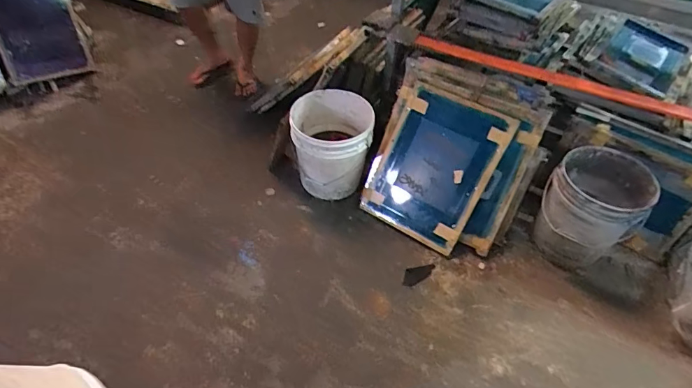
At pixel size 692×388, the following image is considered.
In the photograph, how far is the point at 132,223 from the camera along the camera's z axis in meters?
1.672

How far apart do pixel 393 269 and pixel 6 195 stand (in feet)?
5.075

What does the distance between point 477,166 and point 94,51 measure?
6.262ft

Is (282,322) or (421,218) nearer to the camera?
(282,322)

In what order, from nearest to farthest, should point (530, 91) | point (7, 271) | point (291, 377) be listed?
point (291, 377) < point (7, 271) < point (530, 91)

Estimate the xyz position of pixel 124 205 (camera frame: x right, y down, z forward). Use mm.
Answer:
(-912, 48, 1726)

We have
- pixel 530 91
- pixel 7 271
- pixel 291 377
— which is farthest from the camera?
pixel 530 91

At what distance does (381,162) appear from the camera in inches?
69.81

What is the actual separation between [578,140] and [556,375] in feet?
3.007

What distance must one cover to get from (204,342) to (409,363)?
0.681 meters

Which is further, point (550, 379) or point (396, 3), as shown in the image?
point (396, 3)

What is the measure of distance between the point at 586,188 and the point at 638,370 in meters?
0.650

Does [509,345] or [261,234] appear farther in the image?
[261,234]

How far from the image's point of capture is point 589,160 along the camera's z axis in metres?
1.582

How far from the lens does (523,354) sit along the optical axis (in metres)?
1.409

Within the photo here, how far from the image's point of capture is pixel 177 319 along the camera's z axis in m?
1.439

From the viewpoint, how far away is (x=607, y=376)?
4.472 ft

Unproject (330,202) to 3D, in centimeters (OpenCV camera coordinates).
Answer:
(-6.8, 3.8, 180.2)

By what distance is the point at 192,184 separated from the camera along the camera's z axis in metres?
1.842

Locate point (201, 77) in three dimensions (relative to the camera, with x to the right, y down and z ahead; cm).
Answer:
(-71.2, -57.4, 206.4)

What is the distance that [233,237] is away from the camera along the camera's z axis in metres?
1.672

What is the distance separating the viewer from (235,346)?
137.5 centimetres

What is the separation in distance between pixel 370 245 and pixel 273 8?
5.495ft
